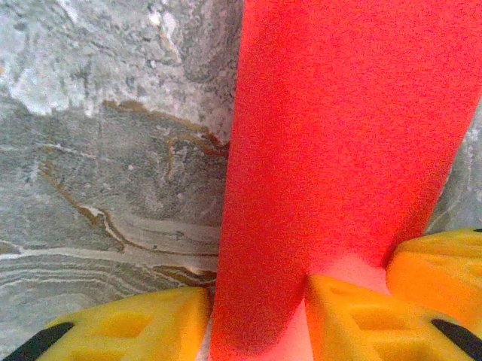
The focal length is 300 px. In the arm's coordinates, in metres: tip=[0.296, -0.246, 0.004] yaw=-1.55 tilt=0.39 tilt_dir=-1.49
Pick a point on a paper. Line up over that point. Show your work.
Paper: pixel (346, 135)
Spot straight below the gripper: (248, 291)
Gap right in the picture ~ 0.026 m
Gap up in the picture ~ 0.048 m
Picture right, in the arm's axes = (cos(yaw), sin(yaw)) = (cos(-1.55), sin(-1.55)) = (0.021, -1.000)
Picture up, in the arm's axes = (-sin(yaw), cos(yaw)) = (1.000, 0.021)
Move = gap right * picture right + gap up * picture up = 0.026 * (0.021, -1.000) + 0.048 * (1.000, 0.021) = (0.049, -0.025) m
New position = tip + move = (0.296, -0.246) + (0.049, -0.025) = (0.345, -0.271) m
Distance to move = sqrt(0.049**2 + (-0.025)**2) = 0.055 m
Lined up before the move (within 0.02 m)? 0.055 >= 0.02, so no
